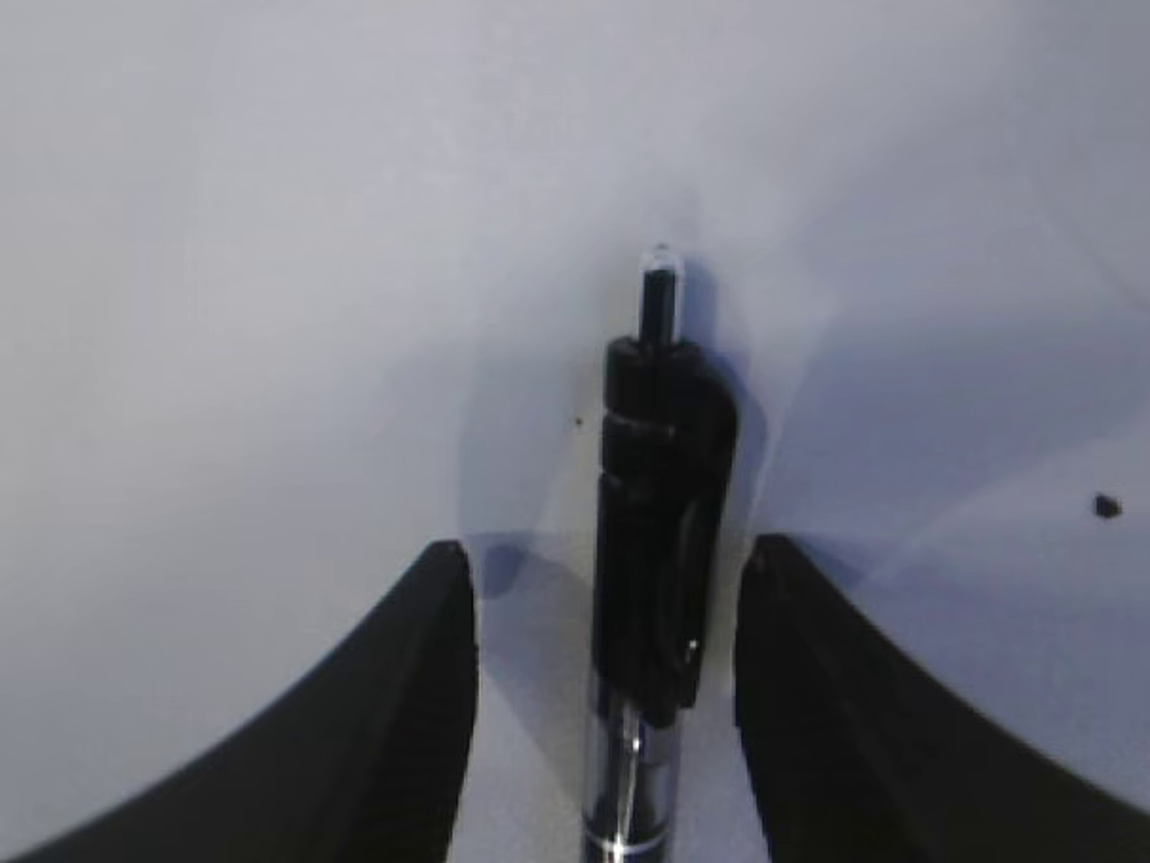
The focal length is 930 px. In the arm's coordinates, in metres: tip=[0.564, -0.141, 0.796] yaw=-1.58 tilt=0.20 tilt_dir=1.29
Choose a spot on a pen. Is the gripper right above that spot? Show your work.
Pen: at (647, 578)
Where the gripper would land: (602, 566)
Error right in the image ≈ 0.006 m
Error up in the image ≈ 0.003 m
Image right, in the arm's axes = (cos(yaw), sin(yaw)) = (cos(-1.58), sin(-1.58)) = (-0.009, -1.000)
Image up, in the arm's axes = (-sin(yaw), cos(yaw)) = (1.000, -0.009)
Move = error right × image right + error up × image up = 0.006 × (-0.009, -1.000) + 0.003 × (1.000, -0.009) = (0.003, -0.006) m
Target = tip + move = (0.564, -0.141) + (0.003, -0.006) = (0.567, -0.147) m
Distance to move = √(0.003² + (-0.006)²) = 0.007 m
Lined up (within 0.02 m)? 0.007 < 0.02, so yes
